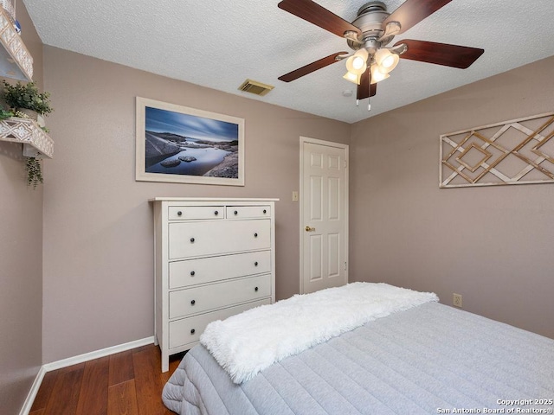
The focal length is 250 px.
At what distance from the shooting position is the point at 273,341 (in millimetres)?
1085

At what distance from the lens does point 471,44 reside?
1874 mm

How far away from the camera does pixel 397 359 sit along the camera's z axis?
100cm

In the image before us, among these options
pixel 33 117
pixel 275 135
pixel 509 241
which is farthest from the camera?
pixel 275 135

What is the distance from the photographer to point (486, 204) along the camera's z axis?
2.37 metres

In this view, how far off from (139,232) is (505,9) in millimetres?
3004

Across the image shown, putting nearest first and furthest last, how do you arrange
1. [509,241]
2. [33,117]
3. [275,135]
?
[33,117] → [509,241] → [275,135]

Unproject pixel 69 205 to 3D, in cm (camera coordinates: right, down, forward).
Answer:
(-159, -2, 195)

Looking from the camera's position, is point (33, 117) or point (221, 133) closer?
point (33, 117)

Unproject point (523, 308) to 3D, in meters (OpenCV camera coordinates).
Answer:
(2.09, 0.86, 2.16)

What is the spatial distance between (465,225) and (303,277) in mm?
1810

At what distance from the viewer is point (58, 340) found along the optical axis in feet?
6.28

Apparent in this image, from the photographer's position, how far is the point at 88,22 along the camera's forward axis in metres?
1.66

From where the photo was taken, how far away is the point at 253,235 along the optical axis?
2.31 meters

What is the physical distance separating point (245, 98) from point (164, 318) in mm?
2245

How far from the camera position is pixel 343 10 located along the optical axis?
5.03ft

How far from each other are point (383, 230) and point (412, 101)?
5.04ft

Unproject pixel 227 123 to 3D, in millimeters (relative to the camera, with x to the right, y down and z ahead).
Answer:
(-514, -871, 2627)

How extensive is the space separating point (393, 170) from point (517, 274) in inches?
60.1

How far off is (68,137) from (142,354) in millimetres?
1827

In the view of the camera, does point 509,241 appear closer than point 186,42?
No

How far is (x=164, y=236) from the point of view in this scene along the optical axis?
188cm
